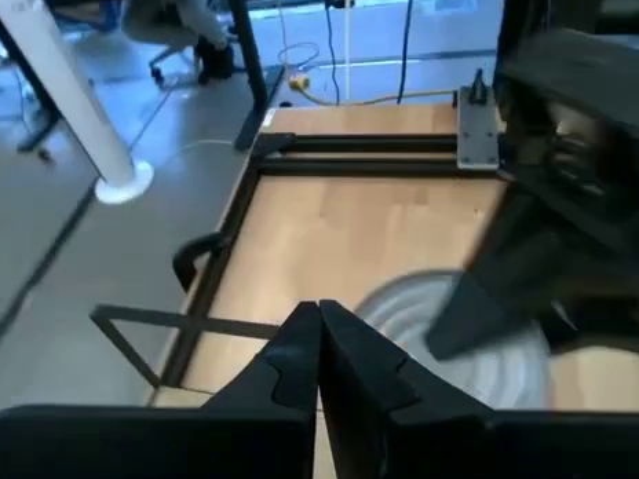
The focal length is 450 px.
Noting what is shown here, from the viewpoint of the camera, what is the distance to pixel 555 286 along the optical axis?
0.166m

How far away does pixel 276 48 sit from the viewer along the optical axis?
8.518ft

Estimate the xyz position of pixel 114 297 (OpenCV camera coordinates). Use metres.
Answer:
(-0.777, 0.223, 1.623)

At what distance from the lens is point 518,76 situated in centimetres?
13.3

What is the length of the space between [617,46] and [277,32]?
2.891 meters

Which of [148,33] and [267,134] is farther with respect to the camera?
[148,33]

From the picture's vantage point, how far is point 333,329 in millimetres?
88

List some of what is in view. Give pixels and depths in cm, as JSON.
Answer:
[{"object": "silver tin lid", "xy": [493, 375], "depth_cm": 16.9}]

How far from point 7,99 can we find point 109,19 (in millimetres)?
920

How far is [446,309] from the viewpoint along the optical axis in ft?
0.606

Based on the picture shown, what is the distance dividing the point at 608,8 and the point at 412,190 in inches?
17.21

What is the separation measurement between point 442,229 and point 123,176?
5.792 ft

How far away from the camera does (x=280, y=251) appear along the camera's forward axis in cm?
56.7

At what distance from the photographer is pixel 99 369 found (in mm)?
1436

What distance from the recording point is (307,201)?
61.8cm

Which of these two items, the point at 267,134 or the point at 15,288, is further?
the point at 15,288

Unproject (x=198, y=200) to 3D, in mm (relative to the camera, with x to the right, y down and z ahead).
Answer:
(-531, -172, 1917)

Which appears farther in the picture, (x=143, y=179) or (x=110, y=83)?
(x=110, y=83)
